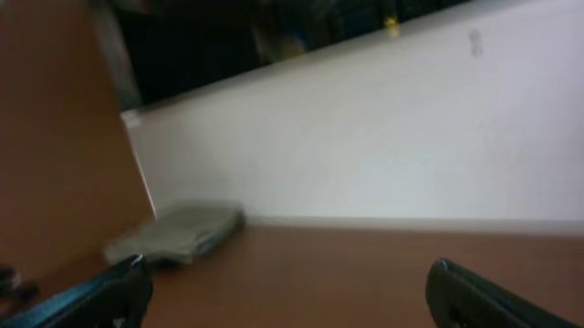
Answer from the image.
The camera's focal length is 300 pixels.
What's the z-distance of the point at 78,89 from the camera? Roughly 924 mm.
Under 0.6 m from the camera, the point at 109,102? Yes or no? No.
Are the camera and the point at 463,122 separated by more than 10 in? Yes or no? Yes.
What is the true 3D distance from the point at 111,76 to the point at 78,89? I'd say 126 mm.
